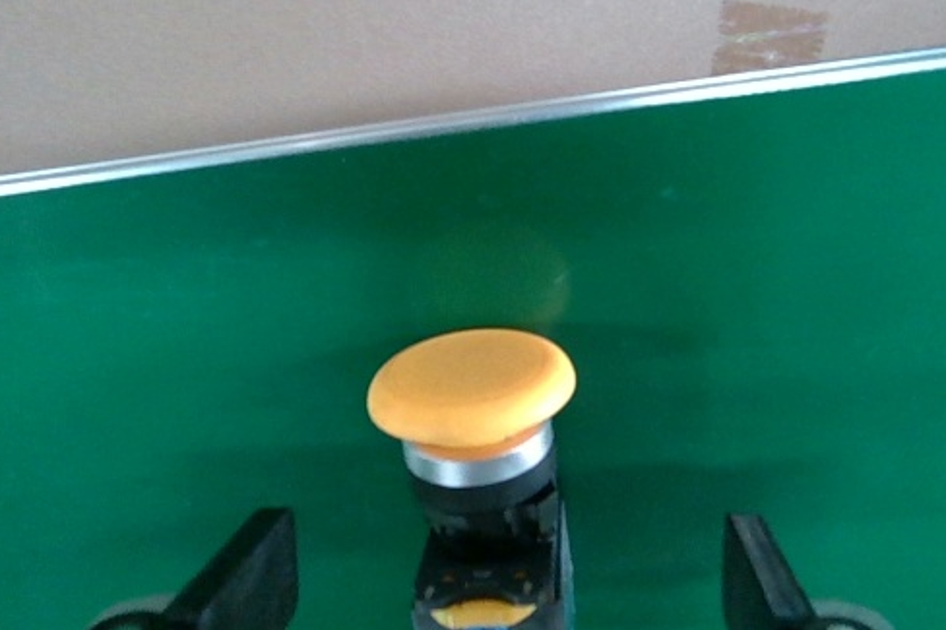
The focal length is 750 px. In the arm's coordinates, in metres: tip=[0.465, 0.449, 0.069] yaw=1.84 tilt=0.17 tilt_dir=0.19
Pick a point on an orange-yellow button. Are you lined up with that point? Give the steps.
Orange-yellow button: pixel (477, 386)
Going straight down, the gripper lands at: (517, 535)
Error right in the picture ≈ -0.006 m
Error up in the picture ≈ 0.043 m
Picture right, in the arm's axes = (cos(yaw), sin(yaw)) = (cos(1.84), sin(1.84)) = (-0.266, 0.964)
Picture up, in the arm's axes = (-sin(yaw), cos(yaw)) = (-0.964, -0.266)
Move = error right × picture right + error up × picture up = -0.006 × (-0.266, 0.964) + 0.043 × (-0.964, -0.266) = (-0.040, -0.017) m
Goal = tip + move = (0.465, 0.449) + (-0.040, -0.017) = (0.425, 0.432) m
Distance to move = √((-0.040)² + (-0.017)²) = 0.043 m
Lined up (within 0.02 m)? 0.043 ≥ 0.02, so no
